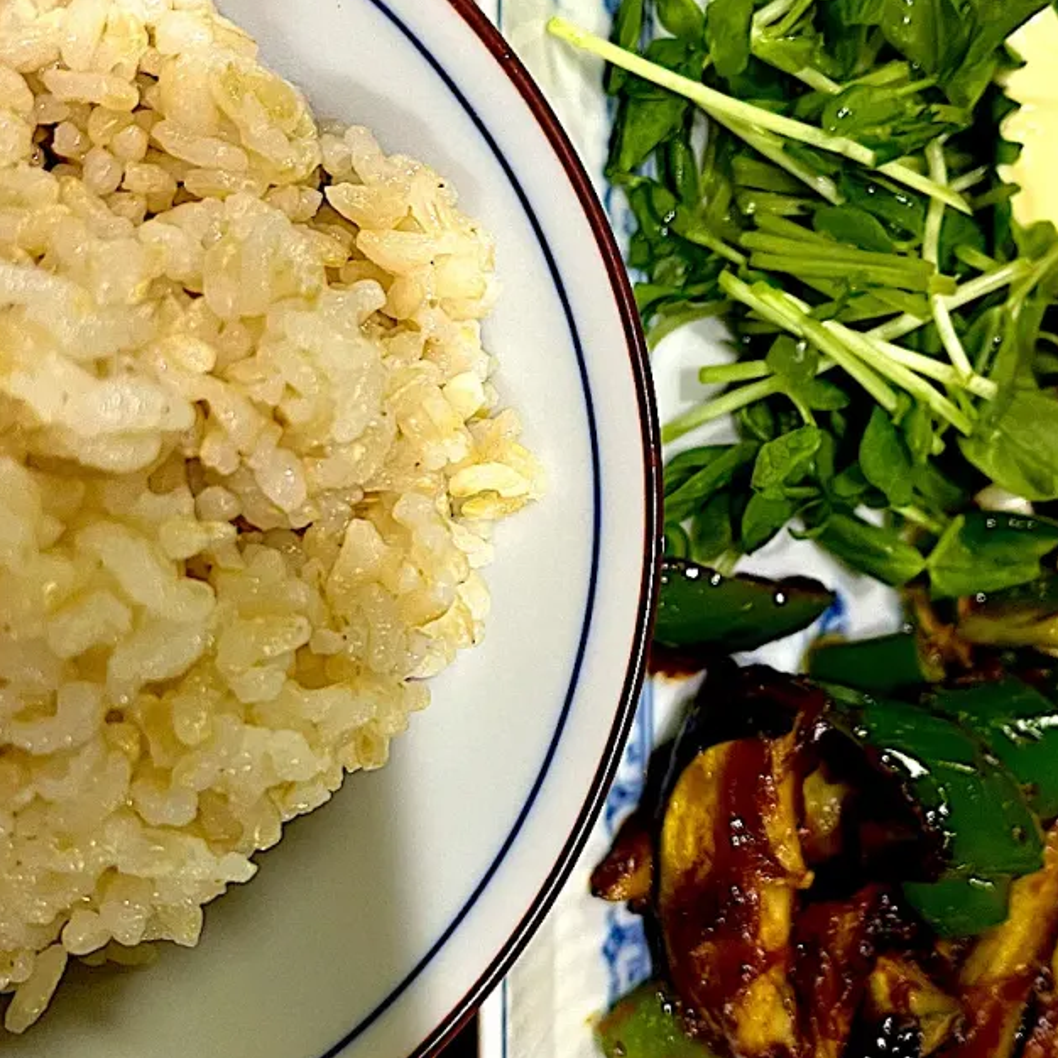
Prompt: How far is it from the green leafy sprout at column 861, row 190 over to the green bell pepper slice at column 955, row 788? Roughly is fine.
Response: ~64 millimetres

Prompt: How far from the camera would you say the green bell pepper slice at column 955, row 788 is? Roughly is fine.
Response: ~204 millimetres

